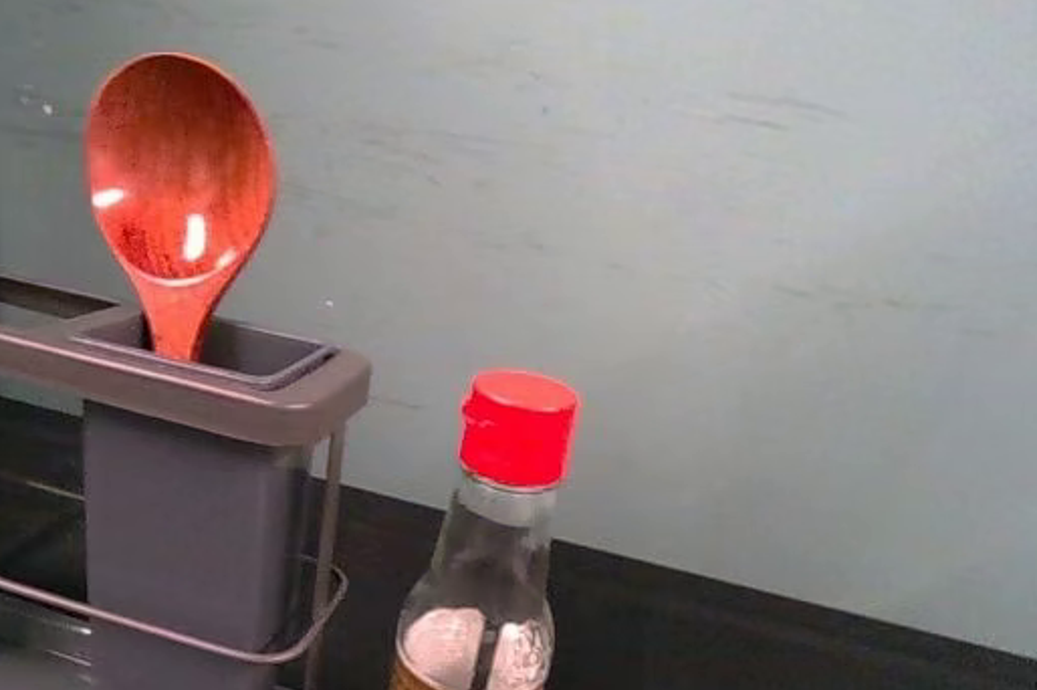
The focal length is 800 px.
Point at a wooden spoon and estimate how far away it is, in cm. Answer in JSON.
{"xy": [178, 156], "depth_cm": 24.4}
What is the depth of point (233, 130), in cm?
23.7
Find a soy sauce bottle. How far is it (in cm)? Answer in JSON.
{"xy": [475, 632], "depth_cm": 21.9}
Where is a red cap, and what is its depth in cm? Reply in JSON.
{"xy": [519, 414], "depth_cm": 19.5}
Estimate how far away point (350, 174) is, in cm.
75.2
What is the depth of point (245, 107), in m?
0.232
